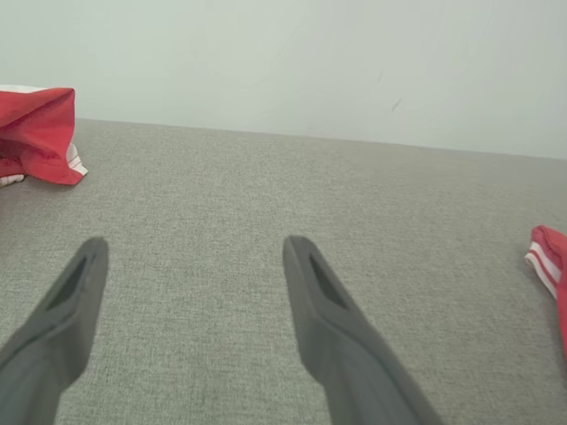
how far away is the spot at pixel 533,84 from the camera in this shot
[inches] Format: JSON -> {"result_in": 26.2}
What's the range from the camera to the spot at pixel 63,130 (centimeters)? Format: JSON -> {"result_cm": 29.5}
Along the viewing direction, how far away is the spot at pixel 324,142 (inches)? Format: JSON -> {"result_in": 18.0}
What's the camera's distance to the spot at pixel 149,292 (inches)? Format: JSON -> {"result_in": 8.8}
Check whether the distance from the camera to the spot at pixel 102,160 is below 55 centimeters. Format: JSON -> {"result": true}
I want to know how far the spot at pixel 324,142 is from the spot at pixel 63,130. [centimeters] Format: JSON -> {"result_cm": 25.5}
